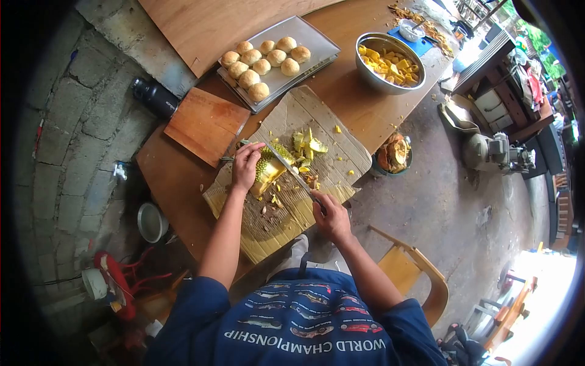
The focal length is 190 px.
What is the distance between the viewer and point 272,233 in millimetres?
656

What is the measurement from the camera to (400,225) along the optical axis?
1.457m

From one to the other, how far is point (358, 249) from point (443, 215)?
1.653 m

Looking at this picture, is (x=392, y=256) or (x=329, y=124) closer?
(x=329, y=124)

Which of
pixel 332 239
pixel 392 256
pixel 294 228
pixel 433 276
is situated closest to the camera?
pixel 332 239

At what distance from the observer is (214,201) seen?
0.633 m

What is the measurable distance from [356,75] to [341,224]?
26.01 inches

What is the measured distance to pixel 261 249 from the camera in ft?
2.118

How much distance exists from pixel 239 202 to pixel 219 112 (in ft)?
1.464

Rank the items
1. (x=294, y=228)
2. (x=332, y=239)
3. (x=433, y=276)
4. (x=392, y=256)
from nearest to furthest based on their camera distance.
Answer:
(x=332, y=239) → (x=294, y=228) → (x=433, y=276) → (x=392, y=256)

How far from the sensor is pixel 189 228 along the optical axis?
66.6cm

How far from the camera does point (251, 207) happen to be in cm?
66.7

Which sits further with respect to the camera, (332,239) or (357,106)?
(357,106)

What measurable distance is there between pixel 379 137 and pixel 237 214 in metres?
0.596

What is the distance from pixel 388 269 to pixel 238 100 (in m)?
1.235

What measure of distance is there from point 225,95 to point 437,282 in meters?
1.433

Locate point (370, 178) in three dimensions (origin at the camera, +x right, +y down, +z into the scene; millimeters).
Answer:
(577, -46, 1482)

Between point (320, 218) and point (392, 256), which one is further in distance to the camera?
point (392, 256)

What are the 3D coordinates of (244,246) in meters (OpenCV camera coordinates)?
(-0.202, 0.226, 0.627)

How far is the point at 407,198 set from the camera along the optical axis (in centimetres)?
148.5

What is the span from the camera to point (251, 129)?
2.257 feet

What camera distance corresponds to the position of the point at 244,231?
0.638 metres

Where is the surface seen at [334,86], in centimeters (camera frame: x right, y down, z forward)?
(14.4, -41.9, 72.7)
